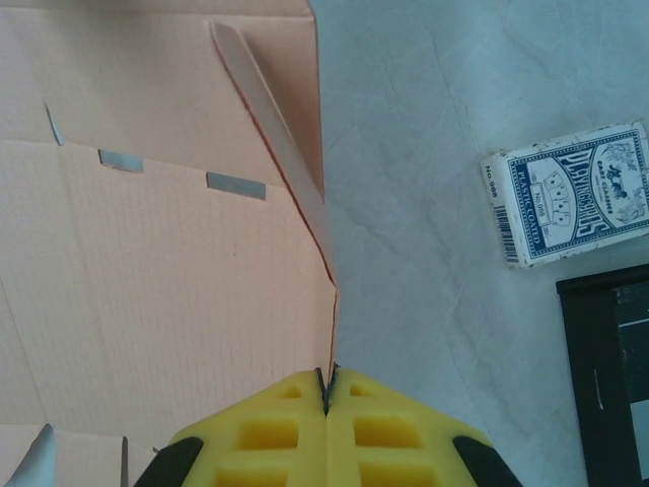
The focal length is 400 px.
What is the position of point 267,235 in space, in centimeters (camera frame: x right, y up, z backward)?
(-1.8, 0.3, -13.4)

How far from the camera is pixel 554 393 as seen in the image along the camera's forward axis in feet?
0.78

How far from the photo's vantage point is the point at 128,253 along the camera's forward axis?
149mm

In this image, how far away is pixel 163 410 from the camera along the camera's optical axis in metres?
0.18

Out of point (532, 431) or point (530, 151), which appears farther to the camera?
point (532, 431)

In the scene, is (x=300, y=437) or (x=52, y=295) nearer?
(x=300, y=437)

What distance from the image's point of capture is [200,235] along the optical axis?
0.459 feet

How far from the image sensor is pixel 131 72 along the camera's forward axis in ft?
0.34

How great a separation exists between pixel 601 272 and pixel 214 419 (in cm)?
25.6

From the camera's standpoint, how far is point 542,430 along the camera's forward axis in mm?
238

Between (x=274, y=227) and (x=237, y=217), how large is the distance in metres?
0.01

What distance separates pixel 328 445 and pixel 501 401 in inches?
8.39

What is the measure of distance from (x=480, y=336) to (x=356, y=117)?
0.14m

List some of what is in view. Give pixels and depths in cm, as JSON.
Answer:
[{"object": "card pack", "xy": [568, 194], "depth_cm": 21.7}]

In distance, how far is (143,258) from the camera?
149 mm

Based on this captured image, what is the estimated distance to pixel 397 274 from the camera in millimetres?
227

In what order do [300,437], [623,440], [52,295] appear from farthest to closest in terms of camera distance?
[623,440] → [52,295] → [300,437]

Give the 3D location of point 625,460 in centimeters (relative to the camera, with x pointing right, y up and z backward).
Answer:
(16.0, -11.3, -20.7)
